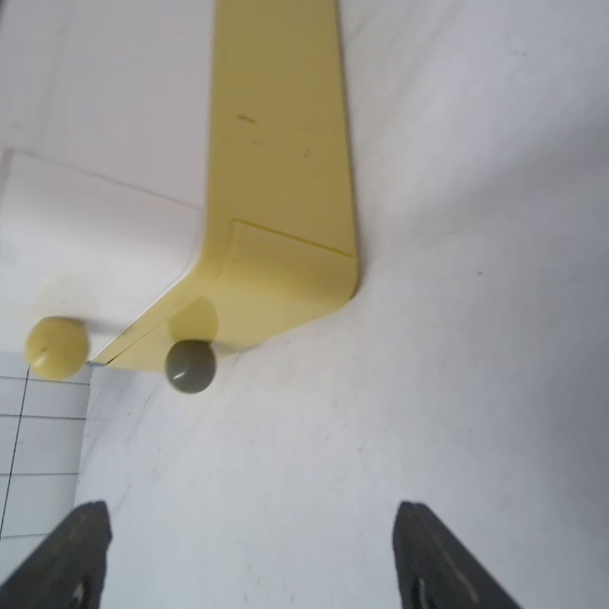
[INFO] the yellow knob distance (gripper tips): 5.1 in
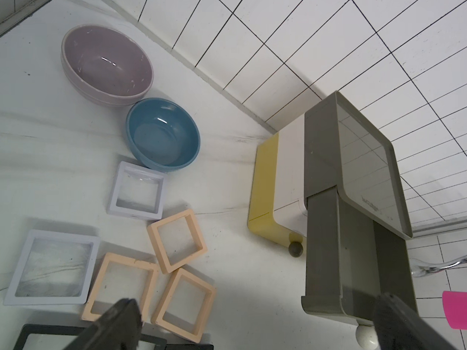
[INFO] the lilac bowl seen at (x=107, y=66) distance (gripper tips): 17.1 in
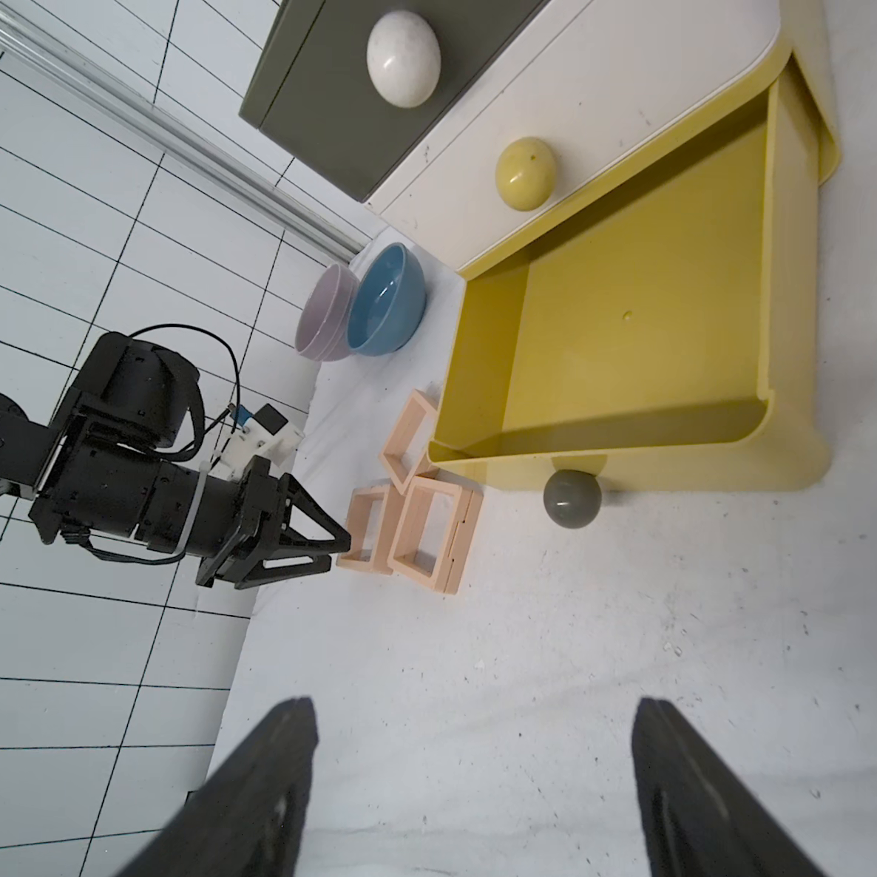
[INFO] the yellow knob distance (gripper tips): 8.4 in
